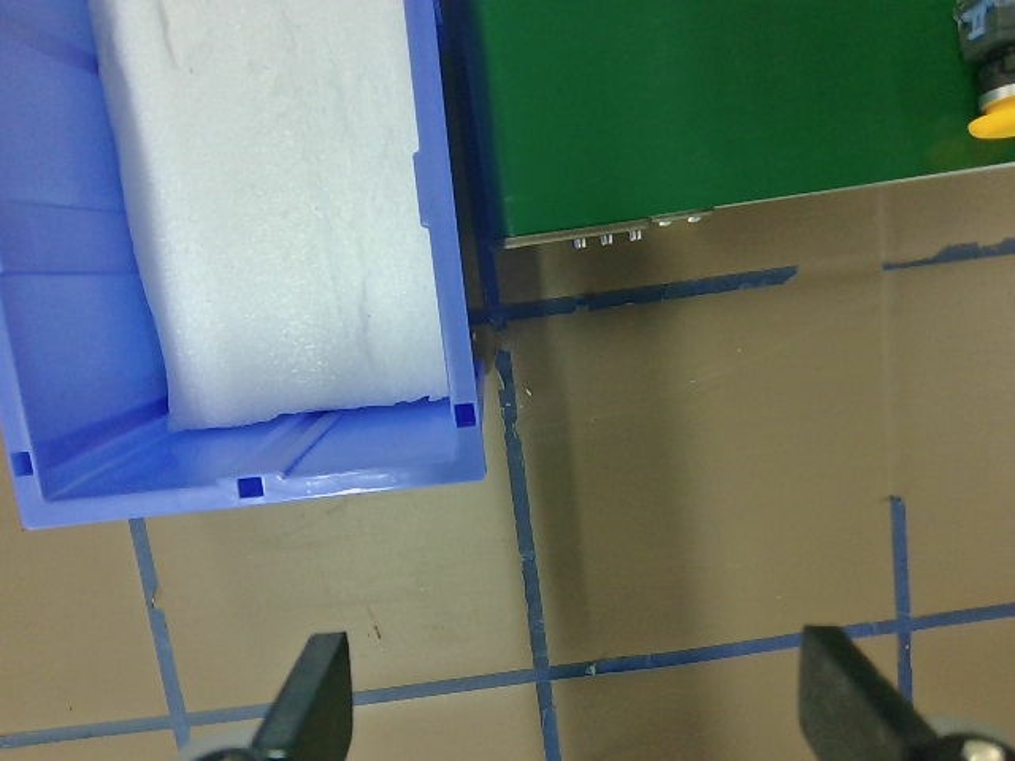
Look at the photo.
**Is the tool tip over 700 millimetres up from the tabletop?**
no

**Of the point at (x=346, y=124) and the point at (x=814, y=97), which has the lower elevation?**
the point at (x=346, y=124)

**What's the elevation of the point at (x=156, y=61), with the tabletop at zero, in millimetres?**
approx. 33 millimetres

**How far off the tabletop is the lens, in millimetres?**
approx. 447 millimetres

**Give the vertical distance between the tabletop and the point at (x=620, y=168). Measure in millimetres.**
approx. 77 millimetres

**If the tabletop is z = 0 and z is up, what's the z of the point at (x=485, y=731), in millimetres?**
approx. 0 millimetres

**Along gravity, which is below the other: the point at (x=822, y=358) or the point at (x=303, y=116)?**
the point at (x=822, y=358)

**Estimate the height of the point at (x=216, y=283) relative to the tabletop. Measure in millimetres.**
approx. 35 millimetres

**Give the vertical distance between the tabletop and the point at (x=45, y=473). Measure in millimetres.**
approx. 133 millimetres

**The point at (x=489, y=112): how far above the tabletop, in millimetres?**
approx. 73 millimetres

